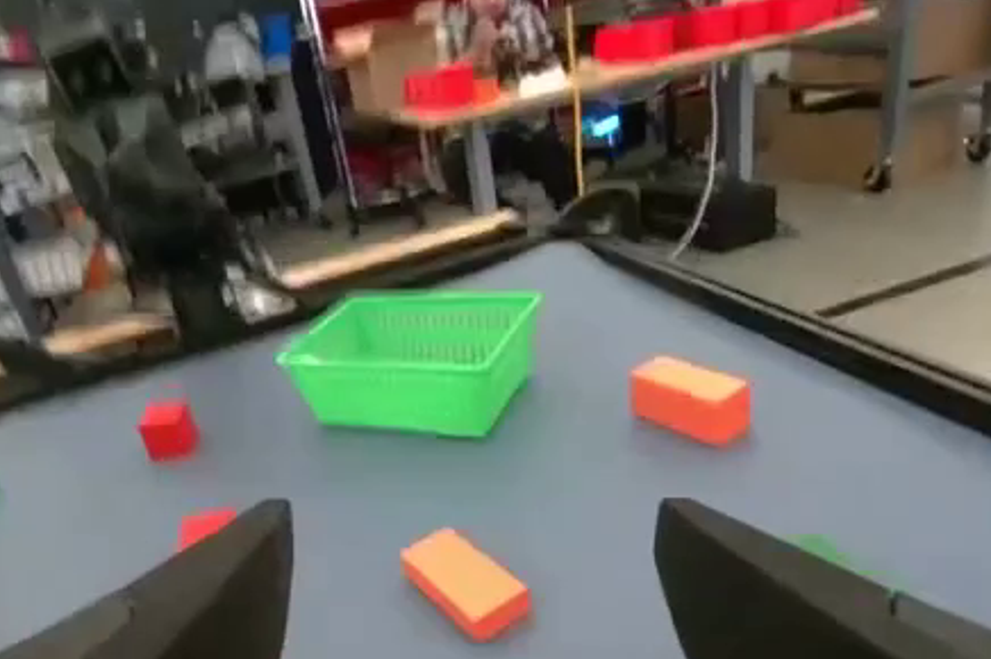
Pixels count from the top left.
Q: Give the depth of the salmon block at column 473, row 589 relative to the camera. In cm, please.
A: About 31.7 cm.
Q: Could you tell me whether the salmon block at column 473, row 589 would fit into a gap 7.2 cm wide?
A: Yes.
